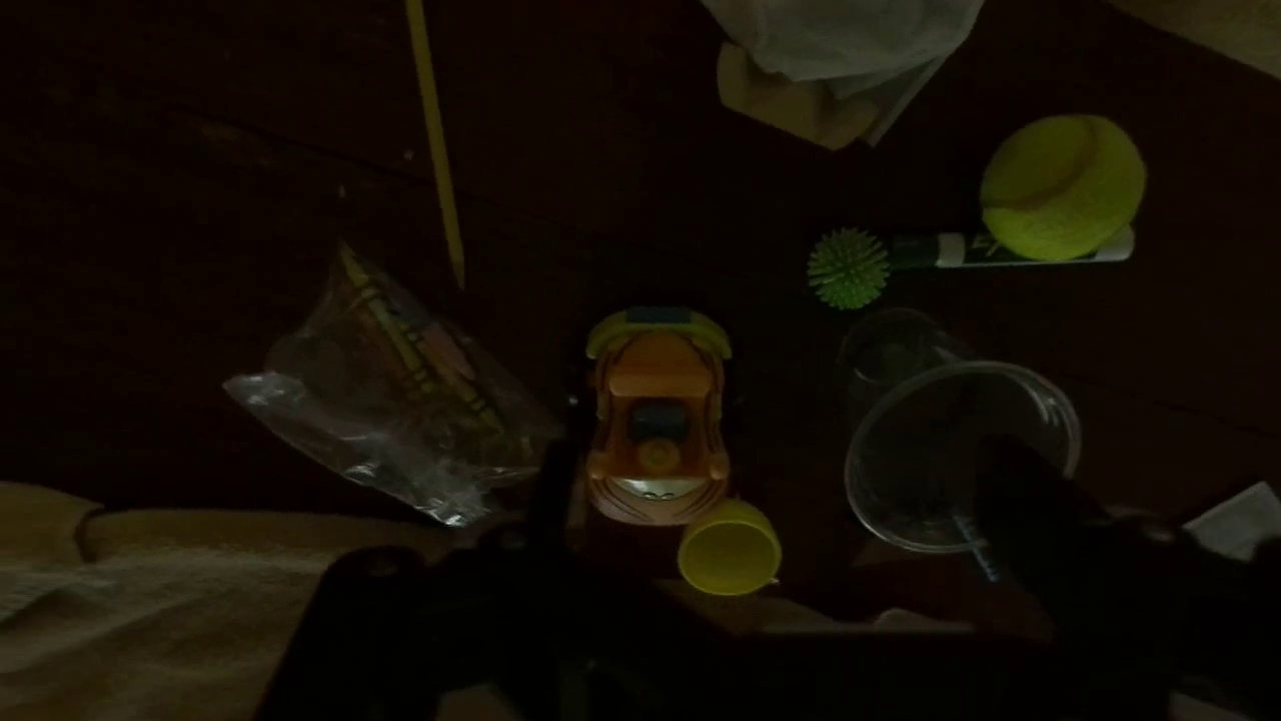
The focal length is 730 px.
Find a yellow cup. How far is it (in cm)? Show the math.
Pixel: (732, 551)
Edge pixels: (688, 582), (770, 525)
Span in pixels = sqrt((770 - 688)^2 + (582 - 525)^2) = 100 px
Physical span ≈ 6.0 cm
Depth = focal length * physical span / span in pixels = 730 * 6.0 / 100 = 43.8 cm
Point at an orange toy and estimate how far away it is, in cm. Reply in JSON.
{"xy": [658, 401], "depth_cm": 35.3}
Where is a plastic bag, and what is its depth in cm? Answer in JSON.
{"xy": [390, 391], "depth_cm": 39.4}
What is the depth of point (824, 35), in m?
0.316
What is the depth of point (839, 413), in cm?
41.5
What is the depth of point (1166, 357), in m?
0.396
